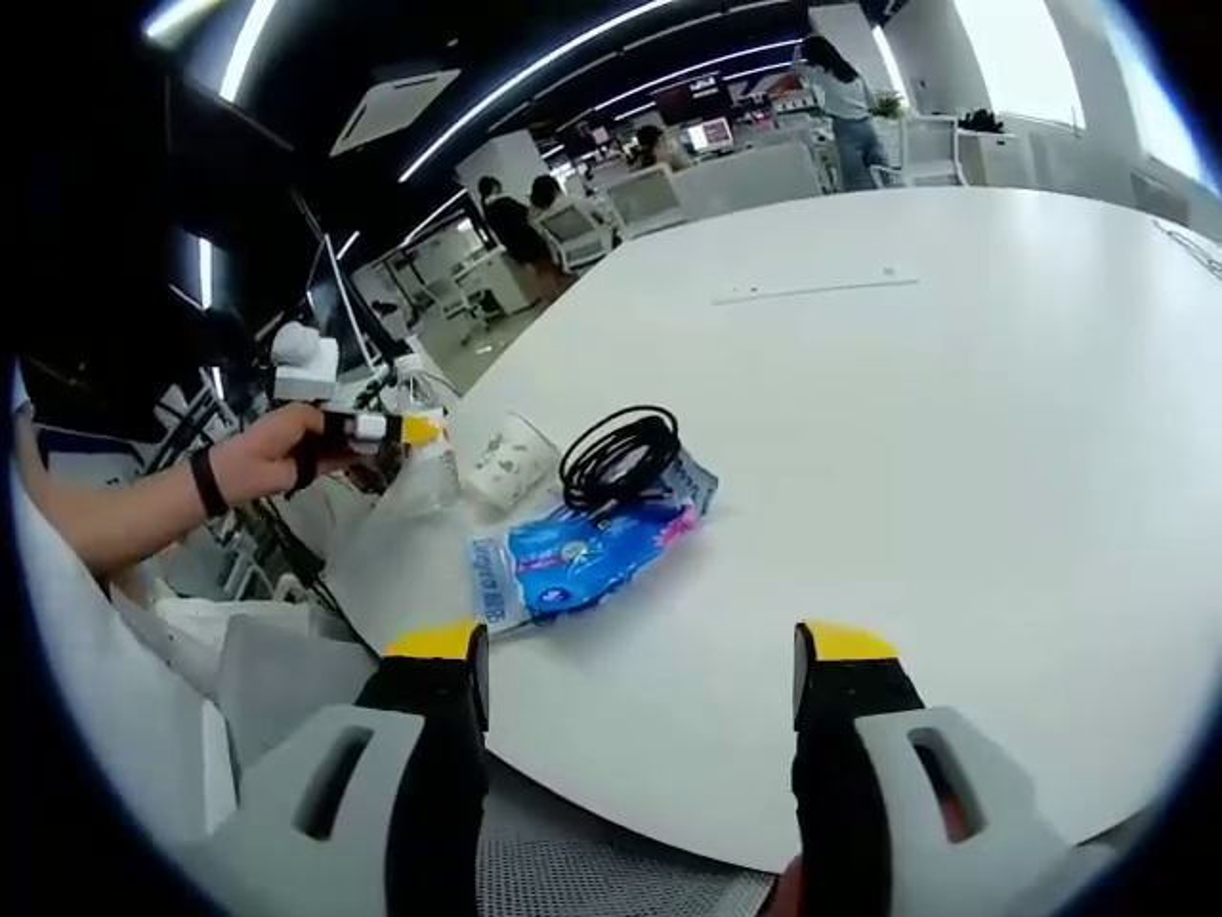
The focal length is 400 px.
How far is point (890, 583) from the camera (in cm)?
18.5
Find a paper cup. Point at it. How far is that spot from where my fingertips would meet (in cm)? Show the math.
Where the fingertips would meet: at (662, 613), depth ≈ 12.8 cm
Paper cup: at (516, 459), depth ≈ 36.5 cm
Ahead = object depth - fingertip depth = 36.5 - 12.8 = 23.7 cm
Right of the fingertips ≈ -11.6 cm
Down from the fingertips ≈ -4.5 cm
Straight-line distance = √(ahead² + right² + down²) = √(23.7² + (-11.6)² + (-4.5)²) = 26.8 cm
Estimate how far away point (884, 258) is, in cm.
44.7
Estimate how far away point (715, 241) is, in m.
0.779
